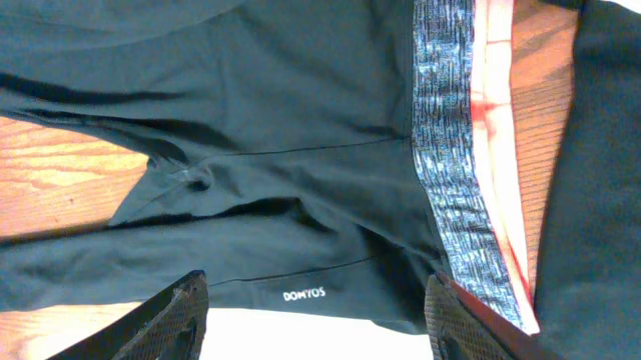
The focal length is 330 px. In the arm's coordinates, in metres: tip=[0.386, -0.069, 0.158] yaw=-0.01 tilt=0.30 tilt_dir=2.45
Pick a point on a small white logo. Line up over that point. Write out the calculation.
Small white logo: at (312, 293)
Going straight down, the gripper lands at: (369, 175)
Error right in the picture: about -0.042 m
Error up in the picture: about -0.105 m
Picture right, in the arm's axes = (cos(yaw), sin(yaw)) = (cos(-0.01), sin(-0.01)) = (1.000, -0.010)
Picture up, in the arm's axes = (-sin(yaw), cos(yaw)) = (0.010, 1.000)
Move = error right * picture right + error up * picture up = -0.042 * (1.000, -0.010) + (-0.105) * (0.010, 1.000) = (-0.043, -0.105) m
New position = tip + move = (0.386, -0.069) + (-0.043, -0.105) = (0.343, -0.174) m
Distance to move = sqrt((-0.043)^2 + (-0.105)^2) = 0.113 m
Lined up to begin with (within 0.02 m)? 0.113 >= 0.02, so no
